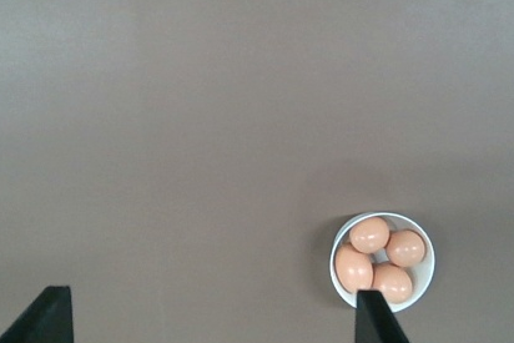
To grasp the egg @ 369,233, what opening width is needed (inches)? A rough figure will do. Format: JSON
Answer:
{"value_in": 2}
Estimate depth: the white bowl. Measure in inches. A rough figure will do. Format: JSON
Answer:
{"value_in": 22}
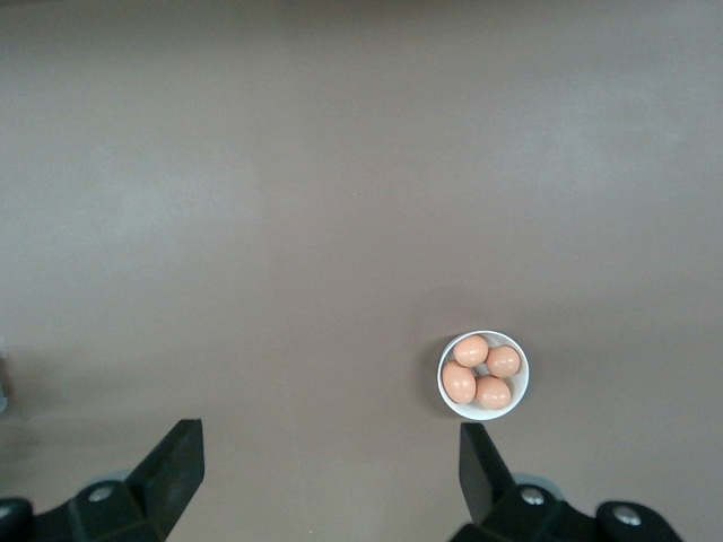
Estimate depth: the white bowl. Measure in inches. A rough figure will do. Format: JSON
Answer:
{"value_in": 22}
